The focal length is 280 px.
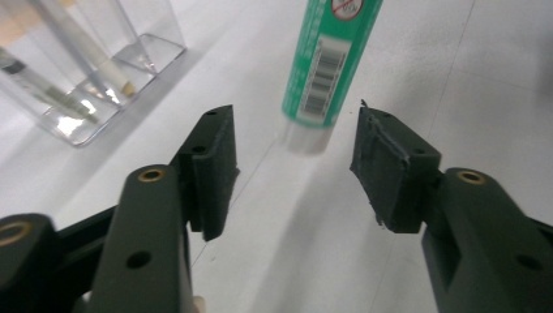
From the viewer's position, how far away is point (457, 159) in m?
0.180

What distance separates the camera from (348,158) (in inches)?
7.29

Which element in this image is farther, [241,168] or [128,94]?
[128,94]

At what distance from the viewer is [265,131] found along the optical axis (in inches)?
7.92

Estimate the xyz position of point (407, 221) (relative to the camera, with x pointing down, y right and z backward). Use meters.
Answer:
(0.021, 0.042, -0.091)

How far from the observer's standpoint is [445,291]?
2.73 inches

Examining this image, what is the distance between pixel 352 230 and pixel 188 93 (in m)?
0.161

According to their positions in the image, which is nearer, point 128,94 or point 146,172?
point 146,172

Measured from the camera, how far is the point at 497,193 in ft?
0.237

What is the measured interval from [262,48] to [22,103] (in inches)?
6.81

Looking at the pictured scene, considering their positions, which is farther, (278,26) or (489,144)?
(278,26)

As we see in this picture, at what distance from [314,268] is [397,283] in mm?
42

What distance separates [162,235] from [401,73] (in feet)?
0.723

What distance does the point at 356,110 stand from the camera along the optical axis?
0.206 metres

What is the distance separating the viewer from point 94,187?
18.7 centimetres

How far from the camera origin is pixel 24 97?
0.532 feet

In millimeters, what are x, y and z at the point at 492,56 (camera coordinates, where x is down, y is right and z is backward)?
(-81, 174, -227)
